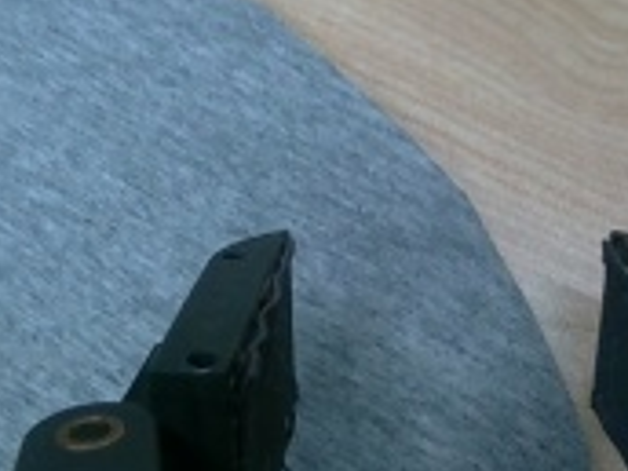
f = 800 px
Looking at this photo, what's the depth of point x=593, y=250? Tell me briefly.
About 4.7 inches.

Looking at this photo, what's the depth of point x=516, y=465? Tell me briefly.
About 4.2 inches.

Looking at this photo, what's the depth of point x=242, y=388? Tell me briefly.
About 2.9 inches.

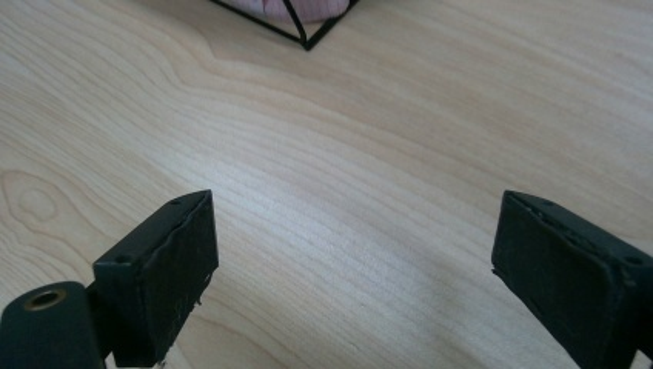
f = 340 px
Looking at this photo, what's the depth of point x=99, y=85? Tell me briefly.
About 7.7 inches.

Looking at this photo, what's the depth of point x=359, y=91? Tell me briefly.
About 7.0 inches.

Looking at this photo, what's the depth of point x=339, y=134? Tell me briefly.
About 6.6 inches.

